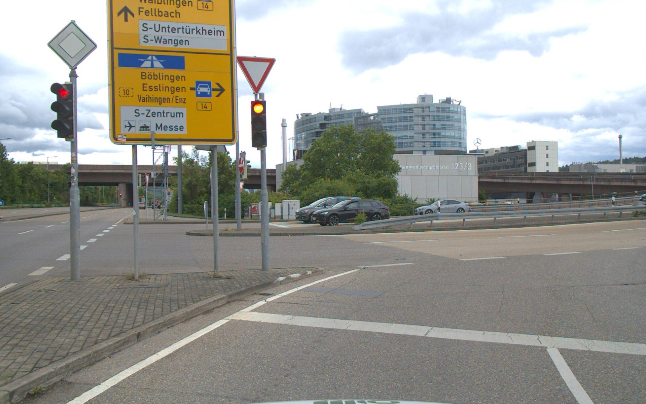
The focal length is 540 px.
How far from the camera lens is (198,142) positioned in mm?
10059

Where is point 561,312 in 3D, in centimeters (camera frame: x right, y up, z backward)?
(317, -148, -738)

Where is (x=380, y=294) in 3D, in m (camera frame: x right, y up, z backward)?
(0.83, -1.47, -8.80)

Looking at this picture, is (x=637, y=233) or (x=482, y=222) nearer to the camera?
(x=637, y=233)

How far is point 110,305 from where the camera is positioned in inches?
277

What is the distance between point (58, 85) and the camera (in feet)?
30.1

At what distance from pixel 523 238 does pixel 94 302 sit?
1743cm

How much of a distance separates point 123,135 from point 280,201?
4460 centimetres

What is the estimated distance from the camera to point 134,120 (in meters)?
9.72

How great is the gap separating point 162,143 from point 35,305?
12.1ft

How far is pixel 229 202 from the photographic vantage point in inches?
2178

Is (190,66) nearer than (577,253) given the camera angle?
Yes

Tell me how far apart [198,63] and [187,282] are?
3832mm

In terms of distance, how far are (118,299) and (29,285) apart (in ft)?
8.59

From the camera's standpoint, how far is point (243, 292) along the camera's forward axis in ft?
27.2

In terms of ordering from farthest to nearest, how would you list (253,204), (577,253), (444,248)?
(253,204), (444,248), (577,253)

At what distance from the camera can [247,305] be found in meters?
7.76

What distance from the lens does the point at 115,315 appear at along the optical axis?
6513 millimetres

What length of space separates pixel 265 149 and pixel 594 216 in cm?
2732

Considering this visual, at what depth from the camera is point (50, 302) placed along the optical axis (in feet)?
23.7

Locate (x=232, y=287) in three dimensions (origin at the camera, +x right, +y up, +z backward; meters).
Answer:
(-1.50, -1.32, -8.56)

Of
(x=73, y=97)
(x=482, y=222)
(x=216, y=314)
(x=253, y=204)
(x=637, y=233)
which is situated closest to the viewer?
(x=216, y=314)

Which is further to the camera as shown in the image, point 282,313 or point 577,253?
point 577,253
